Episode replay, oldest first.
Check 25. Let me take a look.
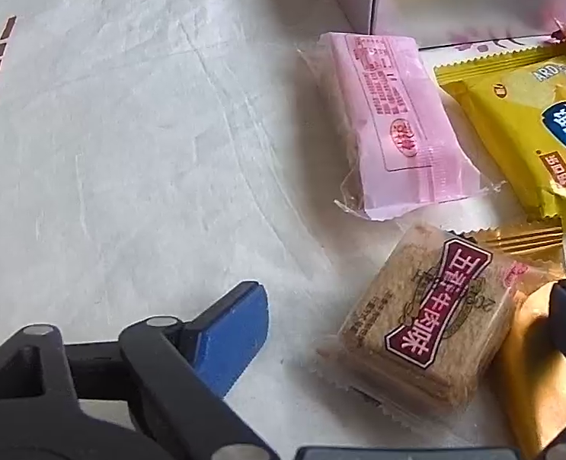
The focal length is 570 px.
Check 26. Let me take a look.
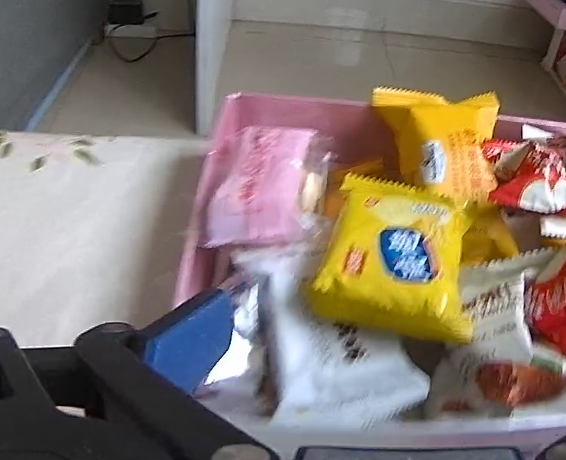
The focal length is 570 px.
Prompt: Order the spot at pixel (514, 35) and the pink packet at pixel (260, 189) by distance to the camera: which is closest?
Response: the pink packet at pixel (260, 189)

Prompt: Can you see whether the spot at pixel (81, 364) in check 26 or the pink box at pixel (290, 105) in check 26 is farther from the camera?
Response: the pink box at pixel (290, 105) in check 26

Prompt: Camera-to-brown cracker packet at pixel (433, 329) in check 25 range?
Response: 13.7cm

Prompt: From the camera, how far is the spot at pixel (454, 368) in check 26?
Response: 21.1cm

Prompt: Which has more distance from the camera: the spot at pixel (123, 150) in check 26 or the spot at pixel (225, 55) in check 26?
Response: the spot at pixel (225, 55) in check 26

